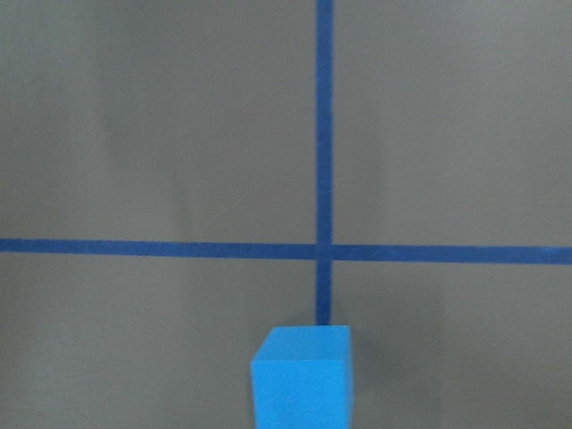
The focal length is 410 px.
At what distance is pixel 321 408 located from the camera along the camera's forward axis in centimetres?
20.7

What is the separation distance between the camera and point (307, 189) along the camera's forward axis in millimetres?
264

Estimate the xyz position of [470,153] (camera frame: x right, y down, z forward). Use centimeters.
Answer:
(11.0, -3.6, 24.6)

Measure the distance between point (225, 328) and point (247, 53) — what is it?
181mm

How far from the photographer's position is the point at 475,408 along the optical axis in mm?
254

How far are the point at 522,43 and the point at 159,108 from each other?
0.23 m

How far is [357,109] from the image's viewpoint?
25.6 centimetres

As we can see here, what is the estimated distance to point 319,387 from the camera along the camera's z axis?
0.21m

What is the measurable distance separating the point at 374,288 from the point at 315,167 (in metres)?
0.09

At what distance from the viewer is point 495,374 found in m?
0.25

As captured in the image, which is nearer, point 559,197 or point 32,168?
point 559,197

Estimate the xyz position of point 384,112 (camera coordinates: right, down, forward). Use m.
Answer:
(0.060, -0.062, 0.253)

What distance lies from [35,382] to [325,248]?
236 mm

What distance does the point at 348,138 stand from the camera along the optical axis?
0.26 meters

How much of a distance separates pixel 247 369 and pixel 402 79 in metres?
0.21

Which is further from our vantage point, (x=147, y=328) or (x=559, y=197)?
(x=147, y=328)

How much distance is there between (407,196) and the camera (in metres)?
0.25

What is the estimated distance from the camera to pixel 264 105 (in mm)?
265

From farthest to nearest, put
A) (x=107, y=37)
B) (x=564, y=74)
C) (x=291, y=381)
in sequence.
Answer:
(x=107, y=37) → (x=564, y=74) → (x=291, y=381)

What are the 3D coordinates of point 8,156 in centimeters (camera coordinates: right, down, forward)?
(-19.7, -4.0, 29.2)

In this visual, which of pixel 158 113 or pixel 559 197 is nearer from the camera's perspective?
pixel 559 197

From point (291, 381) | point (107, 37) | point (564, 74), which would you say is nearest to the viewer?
point (291, 381)

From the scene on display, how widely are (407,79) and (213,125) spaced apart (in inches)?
4.92
